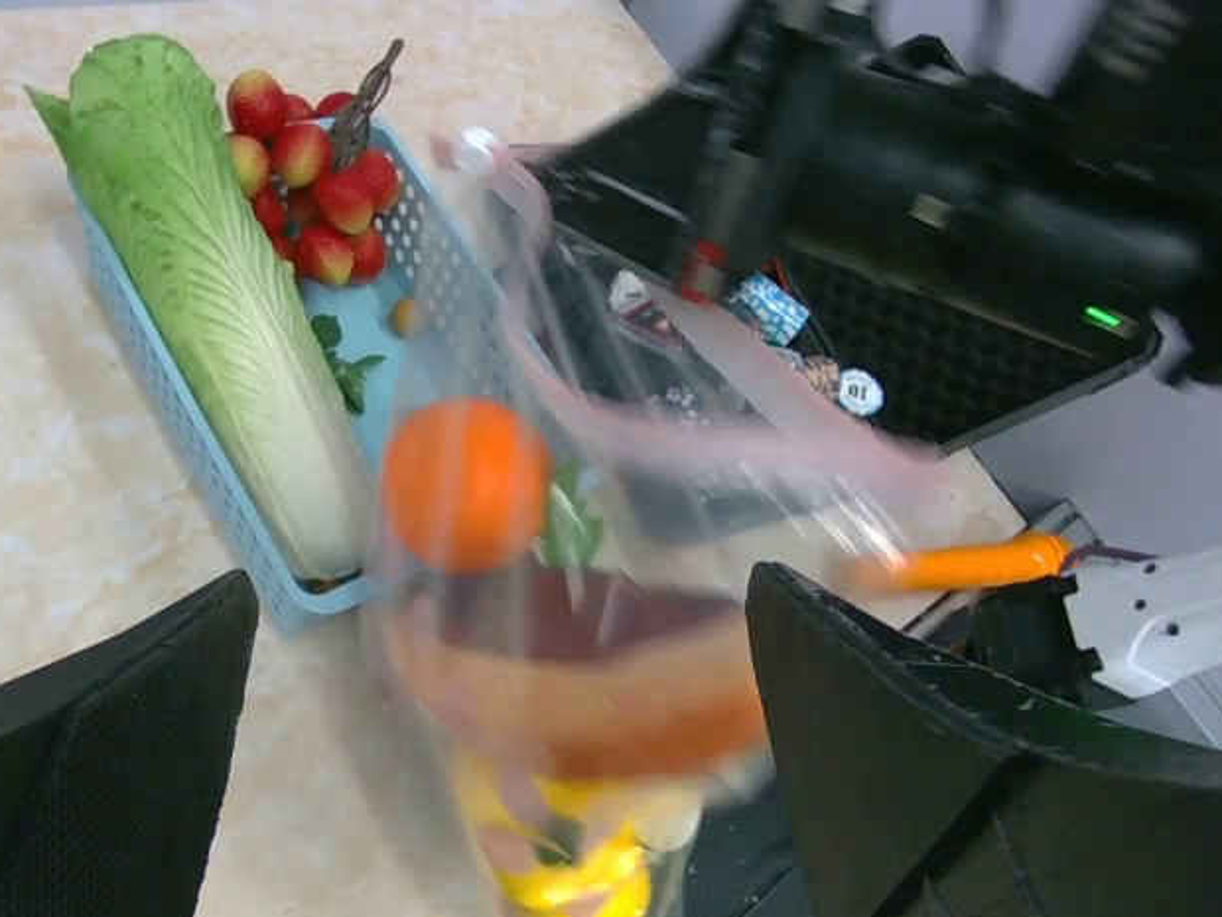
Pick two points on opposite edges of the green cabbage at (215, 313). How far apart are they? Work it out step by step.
True size ≈ 7.4 cm
Opposite edges: (165, 340), (292, 273)
Size in pixels = √((292 - 165)² + (340 - 273)²) = 144 px
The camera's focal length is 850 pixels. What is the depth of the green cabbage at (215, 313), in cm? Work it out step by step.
Depth = focal length × true size / size in pixels = 850 × 7.4 / 144 = 43.7 cm
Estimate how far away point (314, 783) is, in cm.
44.6
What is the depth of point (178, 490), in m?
0.49
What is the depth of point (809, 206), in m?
0.26
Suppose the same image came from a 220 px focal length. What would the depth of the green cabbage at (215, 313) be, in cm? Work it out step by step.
Depth = focal length × true size / size in pixels = 220 × 7.4 / 144 = 11.3 cm
